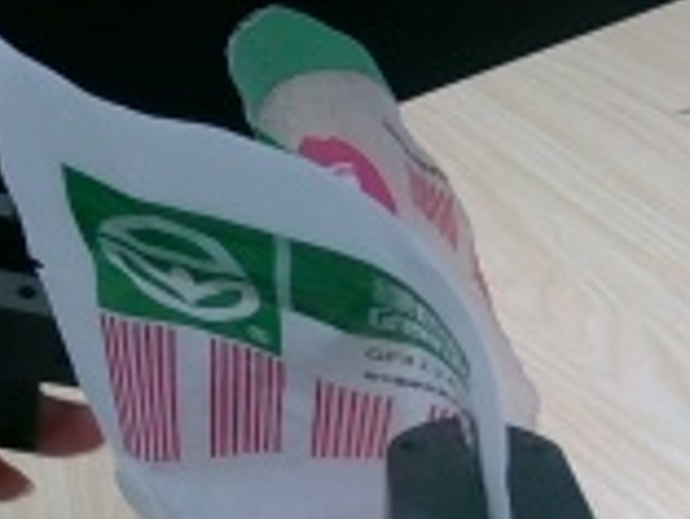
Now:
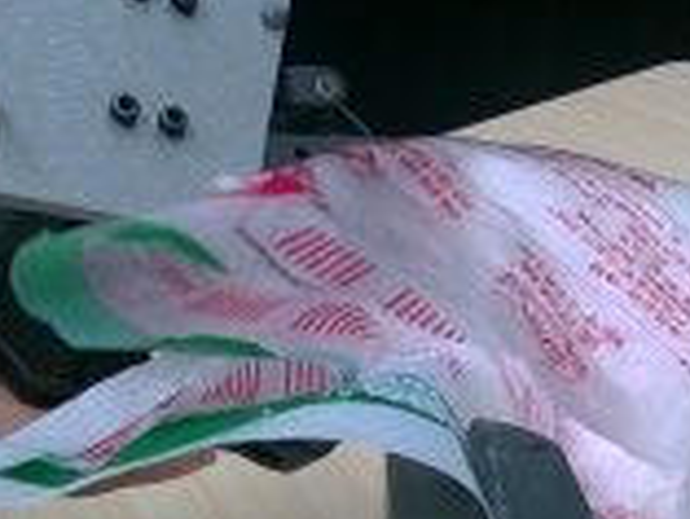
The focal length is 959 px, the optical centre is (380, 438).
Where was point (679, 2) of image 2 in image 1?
out of view
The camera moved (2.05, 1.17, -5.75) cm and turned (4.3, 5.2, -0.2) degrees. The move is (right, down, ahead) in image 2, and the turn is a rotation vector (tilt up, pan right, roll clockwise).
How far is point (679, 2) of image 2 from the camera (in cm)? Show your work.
In image 1: out of view, so can't triangulate
Depth by eye ≈ 148.7 cm
